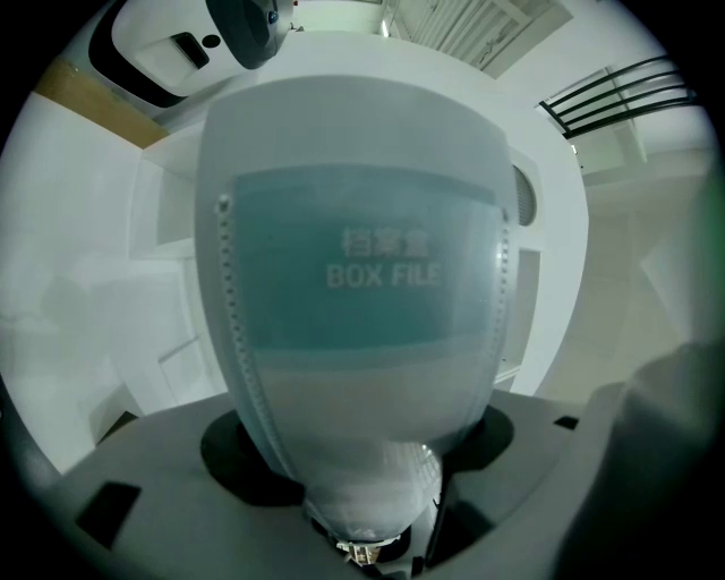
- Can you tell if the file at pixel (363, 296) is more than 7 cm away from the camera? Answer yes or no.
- no
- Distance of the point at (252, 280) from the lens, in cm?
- 4.2 cm
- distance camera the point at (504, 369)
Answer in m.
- 0.437 m
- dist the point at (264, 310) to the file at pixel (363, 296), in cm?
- 2.8 cm
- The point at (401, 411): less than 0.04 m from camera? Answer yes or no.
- no
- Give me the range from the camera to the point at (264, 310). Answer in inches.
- 1.8 in
